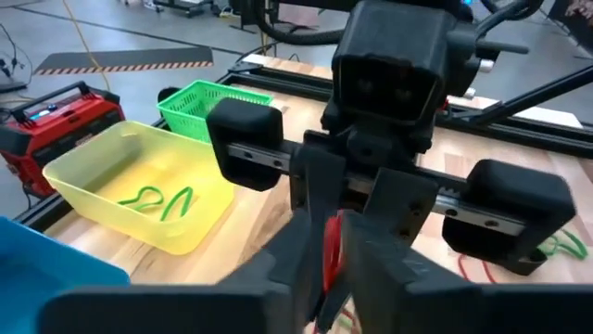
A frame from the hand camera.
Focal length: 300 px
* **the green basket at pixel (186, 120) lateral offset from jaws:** 181mm left
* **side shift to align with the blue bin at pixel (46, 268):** 260mm left
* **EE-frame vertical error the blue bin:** 137mm down
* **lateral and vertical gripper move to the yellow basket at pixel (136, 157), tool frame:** 246mm left; 75mm down
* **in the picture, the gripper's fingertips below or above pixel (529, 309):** above
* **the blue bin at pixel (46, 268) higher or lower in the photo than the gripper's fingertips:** lower
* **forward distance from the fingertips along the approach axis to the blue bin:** 145mm
